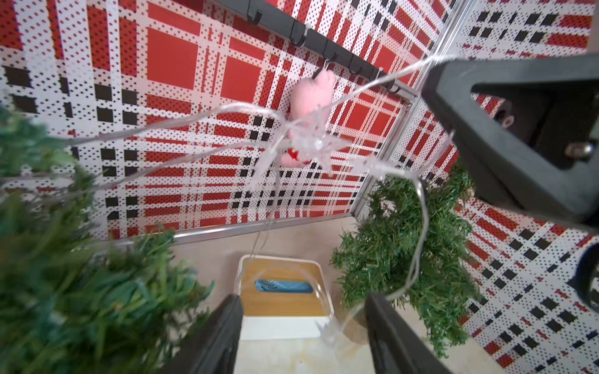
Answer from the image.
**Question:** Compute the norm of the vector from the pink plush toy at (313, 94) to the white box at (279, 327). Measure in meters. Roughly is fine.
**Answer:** About 0.40 metres.

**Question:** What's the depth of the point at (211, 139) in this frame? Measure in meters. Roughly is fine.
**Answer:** About 0.45 metres.

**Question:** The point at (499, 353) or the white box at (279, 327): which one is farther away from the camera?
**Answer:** The point at (499, 353).

